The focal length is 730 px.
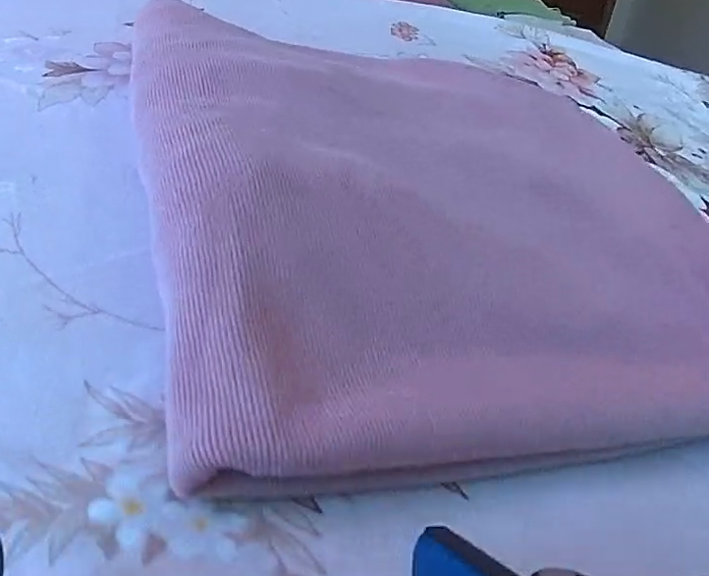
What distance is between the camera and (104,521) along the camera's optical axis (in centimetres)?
16.3

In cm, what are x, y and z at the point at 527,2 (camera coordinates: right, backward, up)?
(46.9, -175.3, 73.4)

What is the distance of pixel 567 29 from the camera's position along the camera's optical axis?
5.171 ft

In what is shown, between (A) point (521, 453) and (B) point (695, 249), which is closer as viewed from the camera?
(A) point (521, 453)

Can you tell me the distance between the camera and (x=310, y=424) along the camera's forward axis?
0.175 metres

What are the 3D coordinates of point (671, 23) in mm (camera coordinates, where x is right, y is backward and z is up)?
(1553, -3101, 1268)

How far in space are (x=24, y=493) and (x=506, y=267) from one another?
0.175 meters

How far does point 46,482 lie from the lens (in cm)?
16.7

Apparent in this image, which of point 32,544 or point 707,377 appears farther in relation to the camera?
point 707,377

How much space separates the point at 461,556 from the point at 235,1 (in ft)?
1.469

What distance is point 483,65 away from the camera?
492 mm

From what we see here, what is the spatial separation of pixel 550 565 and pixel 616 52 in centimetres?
56.3

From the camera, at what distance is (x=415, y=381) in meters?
0.199

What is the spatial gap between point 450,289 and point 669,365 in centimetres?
8.9

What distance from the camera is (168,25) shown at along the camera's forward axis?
0.335 metres

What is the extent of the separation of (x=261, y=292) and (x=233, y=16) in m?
0.317

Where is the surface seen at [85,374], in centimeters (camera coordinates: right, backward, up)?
(-7.7, -19.8, -2.4)

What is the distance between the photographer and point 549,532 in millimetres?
194

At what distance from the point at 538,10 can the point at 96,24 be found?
1530 millimetres

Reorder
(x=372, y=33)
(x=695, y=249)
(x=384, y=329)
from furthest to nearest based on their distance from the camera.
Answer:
(x=372, y=33), (x=695, y=249), (x=384, y=329)

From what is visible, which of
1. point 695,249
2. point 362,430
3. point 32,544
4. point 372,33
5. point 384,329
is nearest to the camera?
point 32,544

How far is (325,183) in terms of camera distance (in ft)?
0.810
